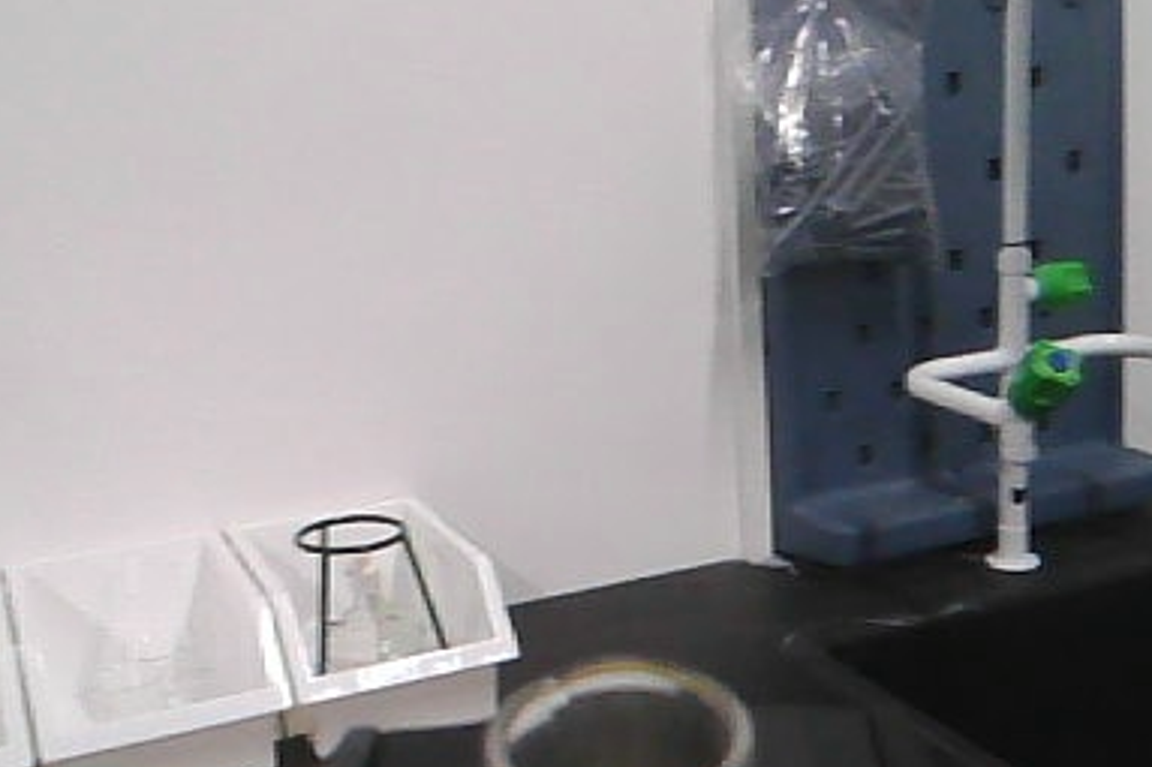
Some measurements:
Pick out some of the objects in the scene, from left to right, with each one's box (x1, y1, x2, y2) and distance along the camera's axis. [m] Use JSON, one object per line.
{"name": "white plastic bin", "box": [229, 496, 517, 755], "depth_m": 1.027}
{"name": "black metal ring stand", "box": [292, 514, 448, 677], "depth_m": 1.143}

